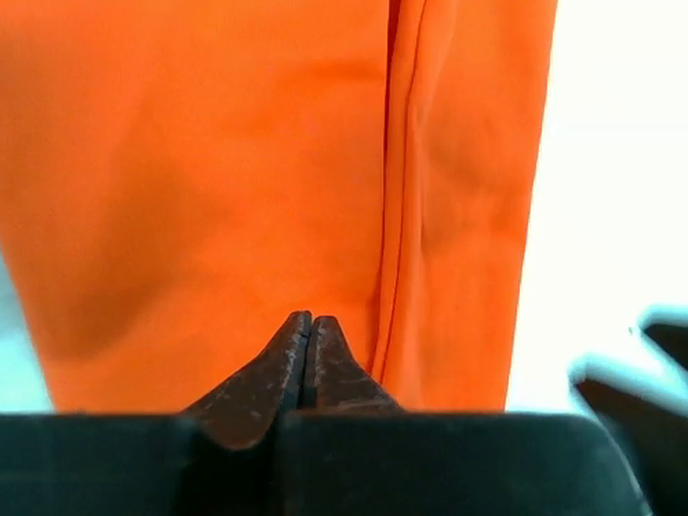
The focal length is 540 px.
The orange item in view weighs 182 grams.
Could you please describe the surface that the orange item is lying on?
A plain white surface
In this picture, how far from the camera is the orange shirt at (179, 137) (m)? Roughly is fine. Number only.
0.17
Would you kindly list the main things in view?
Orange cloth, pale surface, dark gripper parts
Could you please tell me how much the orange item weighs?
The orange item weighs 182 grams.
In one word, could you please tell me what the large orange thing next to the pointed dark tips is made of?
Fabric
